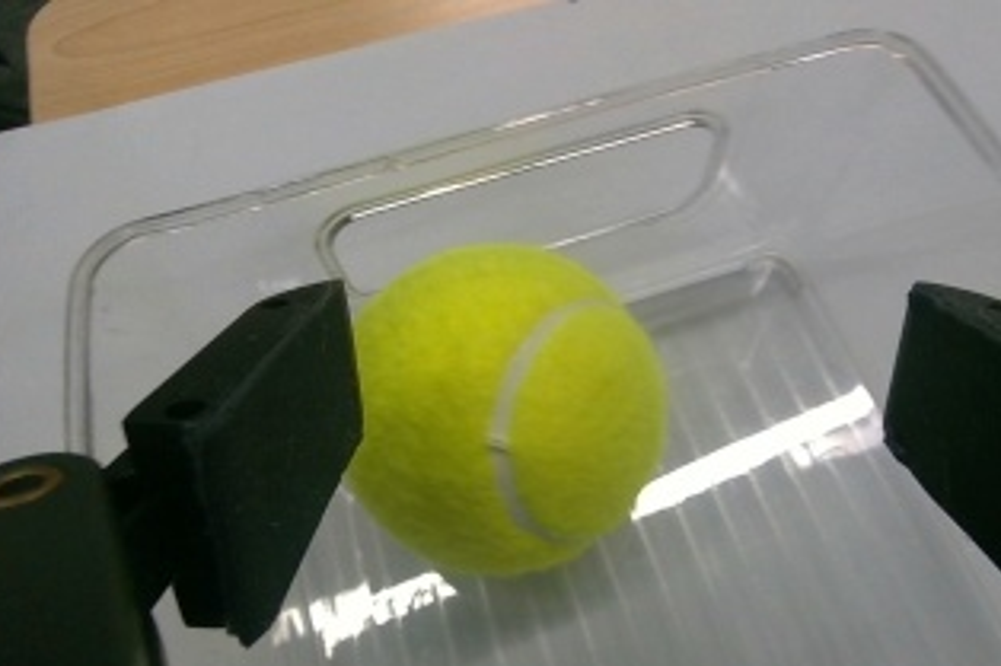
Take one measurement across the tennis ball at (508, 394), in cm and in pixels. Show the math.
True span ≈ 6.3 cm
Endpoints: (501, 575), (515, 247)
Span in pixels = √((515 − 501)² + (575 − 247)²) = 328 px
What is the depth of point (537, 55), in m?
0.23
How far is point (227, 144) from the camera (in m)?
0.22
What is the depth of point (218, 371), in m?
0.08
